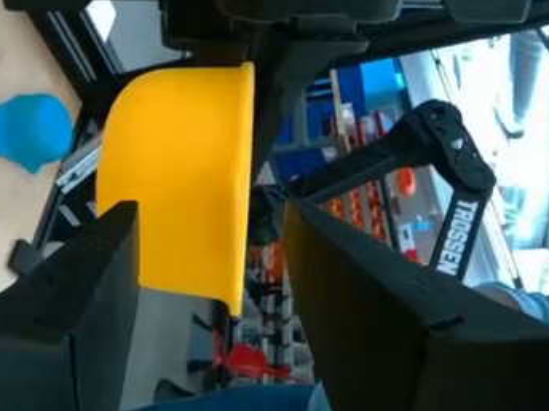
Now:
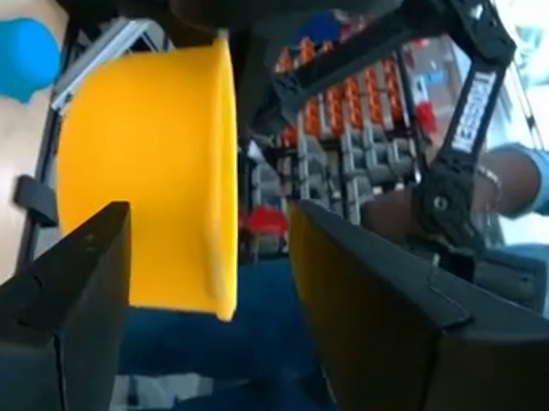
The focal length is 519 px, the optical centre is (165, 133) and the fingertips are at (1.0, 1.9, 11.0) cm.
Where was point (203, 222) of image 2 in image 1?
[224, 215]
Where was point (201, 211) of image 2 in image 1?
[222, 205]
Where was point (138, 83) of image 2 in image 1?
[175, 91]
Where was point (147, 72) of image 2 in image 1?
[184, 82]
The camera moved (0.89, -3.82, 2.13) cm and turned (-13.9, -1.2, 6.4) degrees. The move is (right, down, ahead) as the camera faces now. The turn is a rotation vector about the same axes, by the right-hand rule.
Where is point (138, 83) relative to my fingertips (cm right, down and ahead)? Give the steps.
Same point in image 1: (175, 91)
Lens distortion: small
Corrected for the turn = (175, 91) rotated by (13.9, 1.2, -6.4) degrees = (174, -42)
Parallax in y = -42 - 83 = -125 px
Pixels from centre = -42 - 133 = -175 px
Depth = (focal length · move down - pixels from centre · move ahead) / parallax = (519 · (-3.82) - (-175) · 2.13) / (-125) = (-1982.58 - (-372.75)) / (-125) = -1609.83 / (-125) = 12.9 cm
Right of the camera = (x - centre x) · depth / focal length = (138 - 165) · 12.9 / 519 = -0.7 cm
Down from the camera = (y - centre y) · depth / focal length = (83 - 133) · 12.9 / 519 = -1.2 cm
Offset = (right, down, depth) - fingertips = (-0.7, -1.2, 12.9) - (1.0, 1.9, 11.0) = (-1.7, -3.1, 1.9) cm
Between the fingers? no
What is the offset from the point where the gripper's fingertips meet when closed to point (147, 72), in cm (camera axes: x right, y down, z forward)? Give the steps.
Same point in image 1: (184, 82)
Lens distortion: small
Corrected for the turn = (184, 82) rotated by (13.9, 1.2, -6.4) degrees = (183, -53)
Parallax in y = -53 - 72 = -125 px
Pixels from centre = -53 - 133 = -186 px
Depth = (focal length · move down - pixels from centre · move ahead) / parallax = (519 · (-3.82) - (-186) · 2.13) / (-125) = (-1982.58 - (-396.18)) / (-125) = -1586.4 / (-125) = 12.7 cm
Right of the camera = (x - centre x) · depth / focal length = (147 - 165) · 12.7 / 519 = -0.4 cm
Down from the camera = (y - centre y) · depth / focal length = (72 - 133) · 12.7 / 519 = -1.5 cm
Offset = (right, down, depth) - fingertips = (-0.4, -1.5, 12.7) - (1.0, 1.9, 11.0) = (-1.4, -3.4, 1.7) cm
Between the fingers? no
